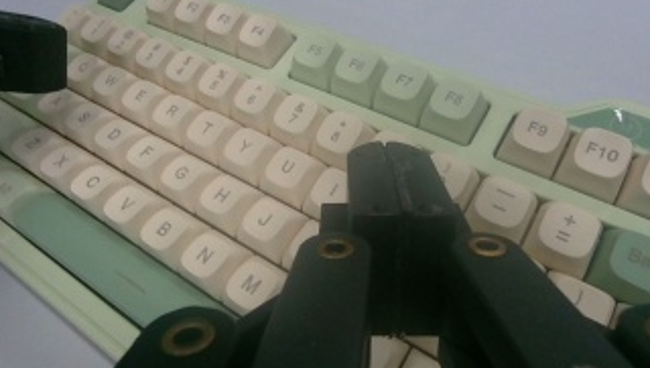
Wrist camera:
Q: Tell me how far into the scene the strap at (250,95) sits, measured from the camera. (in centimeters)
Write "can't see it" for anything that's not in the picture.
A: can't see it
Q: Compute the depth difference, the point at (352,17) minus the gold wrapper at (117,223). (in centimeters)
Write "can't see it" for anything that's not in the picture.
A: can't see it
Q: Tell me the distance between the camera and the keyboard at (230,143). (in centimeters)
Write "can't see it" for anything that's not in the picture.
A: 15.9
